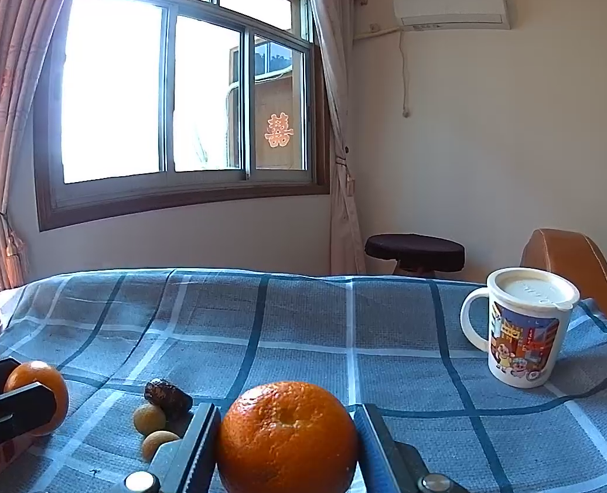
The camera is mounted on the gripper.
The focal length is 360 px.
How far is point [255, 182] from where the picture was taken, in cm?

Approximately 193.8 centimetres

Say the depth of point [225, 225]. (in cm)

Approximately 175.0 centimetres

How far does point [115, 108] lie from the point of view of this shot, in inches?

Approximately 51.0 inches

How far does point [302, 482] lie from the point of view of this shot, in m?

Approximately 0.082 metres

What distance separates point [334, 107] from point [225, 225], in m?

Approximately 1.151 metres

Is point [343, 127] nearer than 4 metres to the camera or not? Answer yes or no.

Yes

